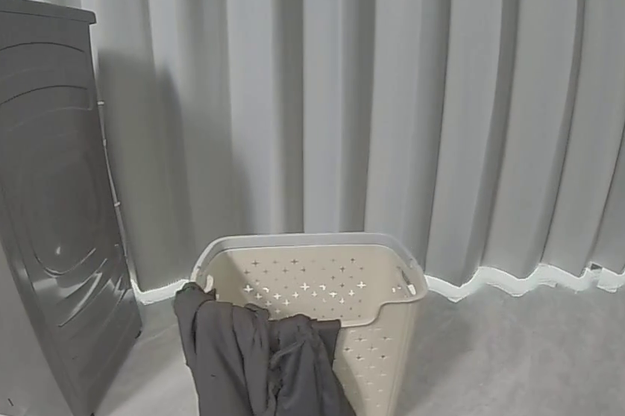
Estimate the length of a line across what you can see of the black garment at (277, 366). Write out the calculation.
Actual span ≈ 21.3 cm
Endpoints: (194, 381), (333, 356)
Span in pixels = √((333 − 194)² + (381 − 356)²) = 141 px
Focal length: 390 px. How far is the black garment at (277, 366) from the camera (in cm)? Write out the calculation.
Depth = focal length × actual span / span in pixels = 390 × 21.3 / 141 = 58.9 cm
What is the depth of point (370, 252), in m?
0.79
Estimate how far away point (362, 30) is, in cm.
92.3
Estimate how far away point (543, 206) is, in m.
1.09
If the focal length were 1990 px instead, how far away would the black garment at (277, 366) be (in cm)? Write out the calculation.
Depth = focal length × actual span / span in pixels = 1990 × 21.3 / 141 = 300.6 cm
